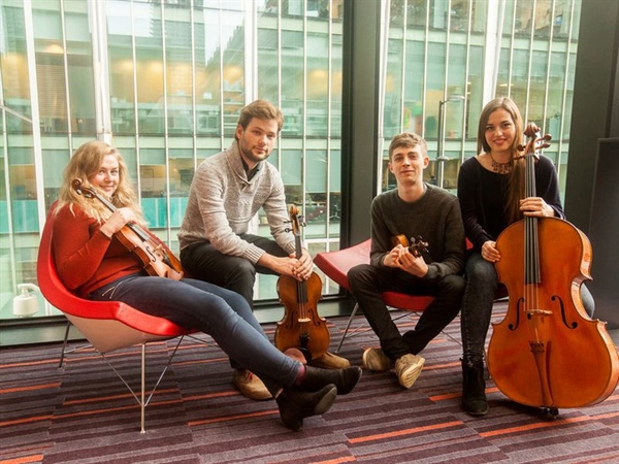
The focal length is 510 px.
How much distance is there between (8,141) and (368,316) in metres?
2.21

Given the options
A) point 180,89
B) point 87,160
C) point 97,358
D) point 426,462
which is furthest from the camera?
point 180,89

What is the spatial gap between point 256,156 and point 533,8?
8.84 feet

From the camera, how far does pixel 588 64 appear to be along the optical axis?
284cm

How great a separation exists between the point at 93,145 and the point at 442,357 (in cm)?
193

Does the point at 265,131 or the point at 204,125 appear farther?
the point at 204,125

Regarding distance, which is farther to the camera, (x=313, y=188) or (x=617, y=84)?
(x=313, y=188)

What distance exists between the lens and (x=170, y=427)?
1919mm

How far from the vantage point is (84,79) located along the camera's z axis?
9.60 feet

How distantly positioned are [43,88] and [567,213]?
3092mm

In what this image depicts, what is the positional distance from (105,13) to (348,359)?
236 centimetres

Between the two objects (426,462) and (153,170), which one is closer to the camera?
(426,462)

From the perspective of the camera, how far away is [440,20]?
387 centimetres

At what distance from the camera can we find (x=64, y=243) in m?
1.95

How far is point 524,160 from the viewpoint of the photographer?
6.93 ft

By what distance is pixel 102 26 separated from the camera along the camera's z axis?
2934 mm

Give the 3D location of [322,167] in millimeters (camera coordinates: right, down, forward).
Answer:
(88, -440, 3492)

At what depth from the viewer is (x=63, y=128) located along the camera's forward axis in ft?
9.65

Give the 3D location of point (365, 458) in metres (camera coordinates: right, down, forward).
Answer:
(0.19, 0.76, 1.72)

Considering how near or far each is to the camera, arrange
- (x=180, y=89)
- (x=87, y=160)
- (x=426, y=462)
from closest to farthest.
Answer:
(x=426, y=462) → (x=87, y=160) → (x=180, y=89)

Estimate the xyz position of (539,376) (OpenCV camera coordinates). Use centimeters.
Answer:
(85, 54, 190)

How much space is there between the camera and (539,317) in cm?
186

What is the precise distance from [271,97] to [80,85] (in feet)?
3.82
